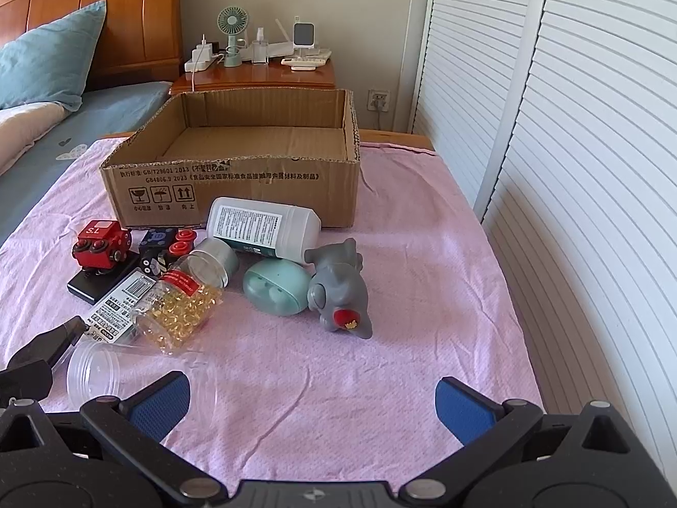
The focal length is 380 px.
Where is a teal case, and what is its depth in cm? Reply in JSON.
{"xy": [275, 289], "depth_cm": 29.4}
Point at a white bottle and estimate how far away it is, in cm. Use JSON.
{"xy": [263, 229], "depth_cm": 29.2}
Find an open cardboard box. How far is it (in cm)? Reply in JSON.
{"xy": [235, 182], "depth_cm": 33.4}
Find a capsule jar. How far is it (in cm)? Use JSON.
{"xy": [185, 299], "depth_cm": 26.1}
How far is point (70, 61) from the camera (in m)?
0.82
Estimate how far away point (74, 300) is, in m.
0.30
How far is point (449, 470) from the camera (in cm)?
6.1
